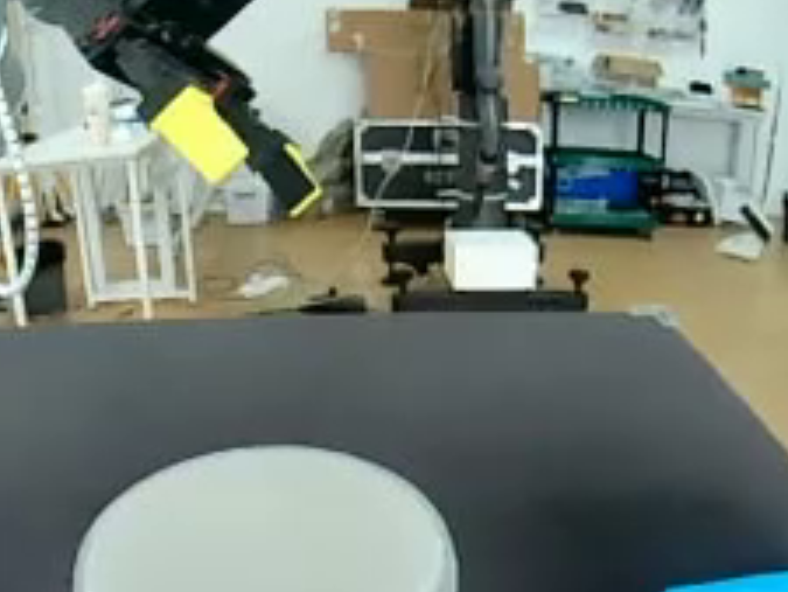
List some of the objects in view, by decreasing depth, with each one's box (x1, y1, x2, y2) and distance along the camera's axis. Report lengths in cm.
1. white storage bin: [221, 168, 273, 224]; 399.1 cm
2. cardboard box: [326, 7, 539, 123]; 351.4 cm

